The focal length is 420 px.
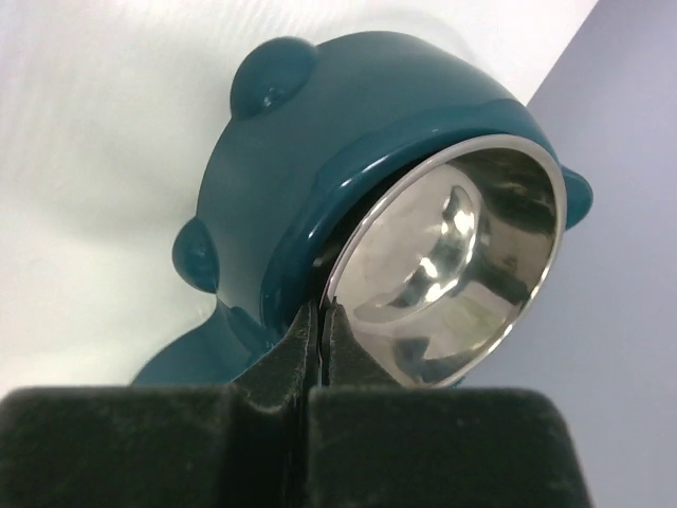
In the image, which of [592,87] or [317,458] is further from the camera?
[592,87]

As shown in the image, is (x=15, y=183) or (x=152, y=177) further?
(x=152, y=177)

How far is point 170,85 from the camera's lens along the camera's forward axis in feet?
0.426

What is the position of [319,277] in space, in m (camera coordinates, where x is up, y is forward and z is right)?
(-0.007, 0.135, -0.007)

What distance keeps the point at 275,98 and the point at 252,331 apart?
0.082m

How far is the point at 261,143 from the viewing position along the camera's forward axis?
5.32 inches

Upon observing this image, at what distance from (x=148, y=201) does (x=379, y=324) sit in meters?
0.117

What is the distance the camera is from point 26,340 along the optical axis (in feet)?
0.508

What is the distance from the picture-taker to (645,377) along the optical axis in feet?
0.657

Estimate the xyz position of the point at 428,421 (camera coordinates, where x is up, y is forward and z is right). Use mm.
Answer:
(-13, 32, 7)

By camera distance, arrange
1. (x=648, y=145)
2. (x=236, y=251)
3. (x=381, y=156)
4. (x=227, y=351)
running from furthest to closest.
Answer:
(x=648, y=145)
(x=227, y=351)
(x=236, y=251)
(x=381, y=156)

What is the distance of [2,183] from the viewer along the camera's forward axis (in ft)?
0.399

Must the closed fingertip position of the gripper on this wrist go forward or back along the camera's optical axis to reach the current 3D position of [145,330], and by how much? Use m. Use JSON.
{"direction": "forward", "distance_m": 0.033}

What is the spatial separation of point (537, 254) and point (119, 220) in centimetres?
17.4

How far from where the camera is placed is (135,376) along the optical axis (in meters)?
0.193

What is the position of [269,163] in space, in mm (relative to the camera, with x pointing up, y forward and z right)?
(29, 131, -23)

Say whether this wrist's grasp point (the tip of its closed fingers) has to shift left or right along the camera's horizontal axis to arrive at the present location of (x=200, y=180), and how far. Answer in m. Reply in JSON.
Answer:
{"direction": "left", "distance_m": 0.046}

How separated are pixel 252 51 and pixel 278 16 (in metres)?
0.014

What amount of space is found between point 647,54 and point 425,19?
137 mm

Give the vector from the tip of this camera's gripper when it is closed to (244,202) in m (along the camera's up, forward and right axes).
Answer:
(0.037, -0.013, -0.025)

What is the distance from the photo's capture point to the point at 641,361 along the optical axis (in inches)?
7.98

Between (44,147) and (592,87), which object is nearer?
(44,147)

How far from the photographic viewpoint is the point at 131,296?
0.168m

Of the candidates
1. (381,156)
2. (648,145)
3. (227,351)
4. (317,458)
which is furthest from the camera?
(648,145)

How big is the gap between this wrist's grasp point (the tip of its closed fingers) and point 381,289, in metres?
0.060

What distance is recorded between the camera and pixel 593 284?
222 millimetres

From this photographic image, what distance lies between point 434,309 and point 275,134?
4.79 inches
